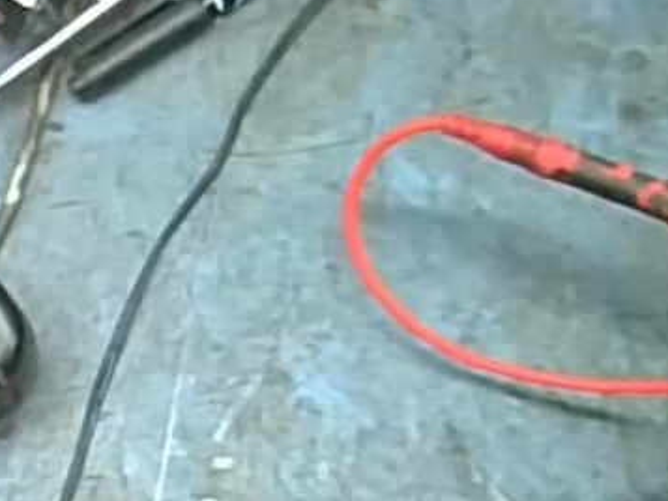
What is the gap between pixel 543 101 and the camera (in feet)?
1.320

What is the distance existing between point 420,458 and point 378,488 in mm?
14

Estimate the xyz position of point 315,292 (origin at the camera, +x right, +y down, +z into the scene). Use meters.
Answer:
(-0.005, 0.012, 0.376)

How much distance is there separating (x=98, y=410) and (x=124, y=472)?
0.018m

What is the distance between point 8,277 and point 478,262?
133mm

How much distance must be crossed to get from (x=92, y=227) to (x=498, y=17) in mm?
139

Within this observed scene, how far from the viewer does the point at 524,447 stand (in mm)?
368

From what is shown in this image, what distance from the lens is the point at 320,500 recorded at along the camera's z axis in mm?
358

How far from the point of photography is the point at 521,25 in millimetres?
411

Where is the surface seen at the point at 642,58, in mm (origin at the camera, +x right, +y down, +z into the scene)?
(93, -58, 410)

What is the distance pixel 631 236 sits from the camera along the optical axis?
1.288 ft

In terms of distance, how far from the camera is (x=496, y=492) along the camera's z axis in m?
0.363

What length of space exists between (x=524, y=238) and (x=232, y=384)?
0.308 ft

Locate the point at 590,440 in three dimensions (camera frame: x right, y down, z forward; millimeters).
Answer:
(70, 52, 371)

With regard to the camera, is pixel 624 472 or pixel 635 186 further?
pixel 624 472

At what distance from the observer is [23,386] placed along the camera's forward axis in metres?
0.360

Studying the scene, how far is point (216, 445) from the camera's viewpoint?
0.360m

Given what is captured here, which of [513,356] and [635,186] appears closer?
[635,186]

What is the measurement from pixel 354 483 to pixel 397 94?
116 millimetres

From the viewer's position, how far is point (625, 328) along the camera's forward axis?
0.383 meters

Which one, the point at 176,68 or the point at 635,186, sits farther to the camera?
the point at 176,68
